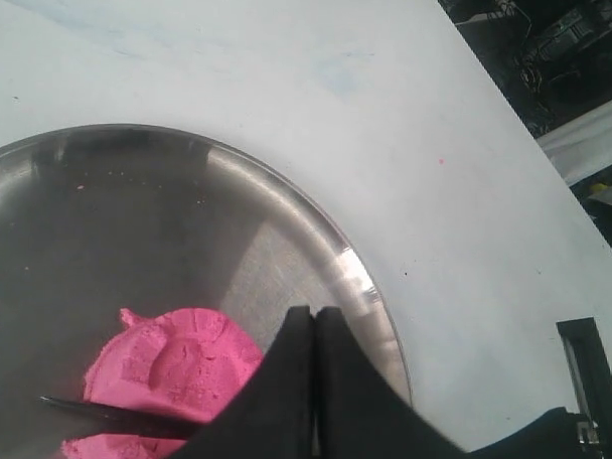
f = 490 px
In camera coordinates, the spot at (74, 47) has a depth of 27 centimetres.
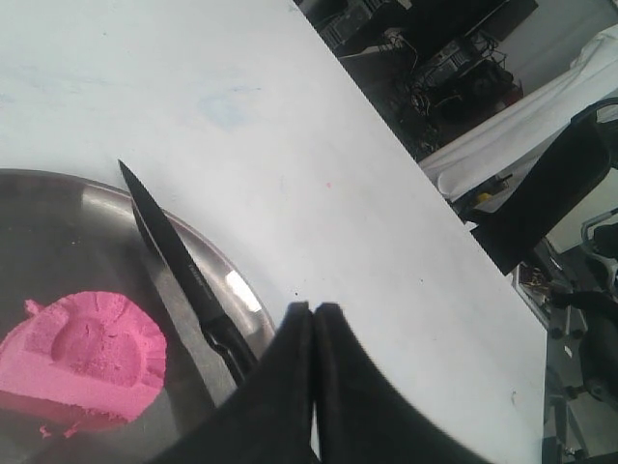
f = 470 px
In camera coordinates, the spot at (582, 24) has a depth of 419 centimetres.
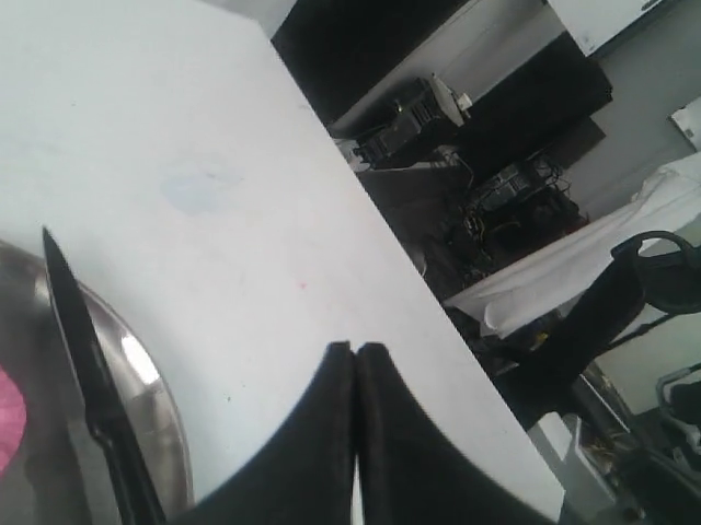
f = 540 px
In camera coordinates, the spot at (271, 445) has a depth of 8 centimetres.
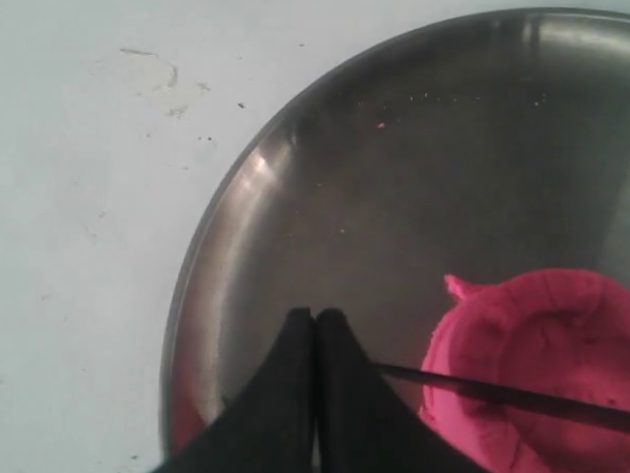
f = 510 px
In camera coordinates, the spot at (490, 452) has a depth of 13 centimetres.
